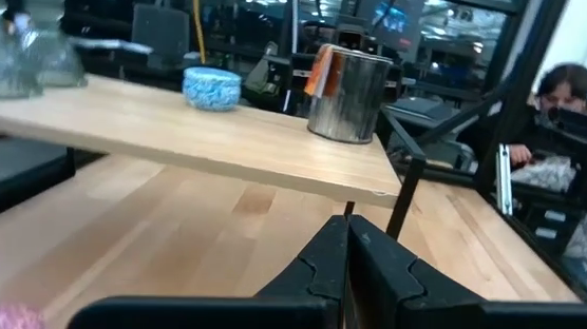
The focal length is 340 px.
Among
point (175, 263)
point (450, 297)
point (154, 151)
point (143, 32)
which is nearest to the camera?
point (450, 297)

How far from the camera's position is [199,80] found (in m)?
0.372

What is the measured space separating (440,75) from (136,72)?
9.092ft

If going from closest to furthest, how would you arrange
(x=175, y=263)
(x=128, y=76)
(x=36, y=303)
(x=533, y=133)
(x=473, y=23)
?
(x=36, y=303) → (x=175, y=263) → (x=533, y=133) → (x=128, y=76) → (x=473, y=23)

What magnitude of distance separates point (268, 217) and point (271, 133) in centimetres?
16.7

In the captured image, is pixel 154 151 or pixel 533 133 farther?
pixel 533 133

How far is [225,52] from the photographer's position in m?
3.421

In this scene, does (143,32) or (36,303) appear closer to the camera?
(36,303)

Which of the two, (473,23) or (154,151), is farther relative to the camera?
(473,23)

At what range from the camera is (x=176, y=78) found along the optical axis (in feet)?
6.571

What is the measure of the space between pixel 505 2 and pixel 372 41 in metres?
3.433

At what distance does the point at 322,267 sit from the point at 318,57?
323mm

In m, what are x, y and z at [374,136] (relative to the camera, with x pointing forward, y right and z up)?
(0.411, 0.099, 0.034)

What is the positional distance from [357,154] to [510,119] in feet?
1.775

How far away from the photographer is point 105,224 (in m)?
0.405

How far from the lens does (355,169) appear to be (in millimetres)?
289

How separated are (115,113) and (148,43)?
2.958 meters

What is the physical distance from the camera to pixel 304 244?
17.06 inches

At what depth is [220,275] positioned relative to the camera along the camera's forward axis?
354 millimetres

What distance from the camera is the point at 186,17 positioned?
3.058 meters

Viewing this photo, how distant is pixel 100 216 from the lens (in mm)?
417

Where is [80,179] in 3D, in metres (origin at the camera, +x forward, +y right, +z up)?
(0.491, -0.296, -0.022)

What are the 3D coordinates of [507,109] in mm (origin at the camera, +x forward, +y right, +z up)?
(687, 447, 116)
